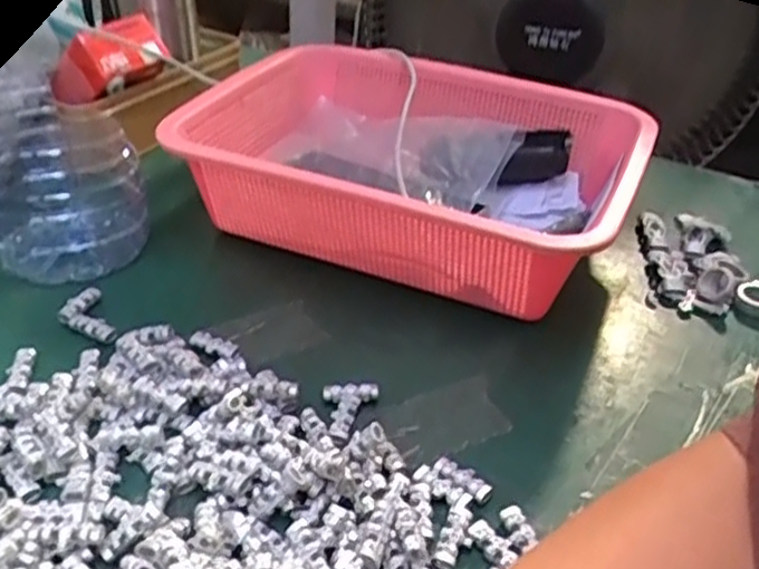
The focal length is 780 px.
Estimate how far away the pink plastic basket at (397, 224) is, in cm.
55.1
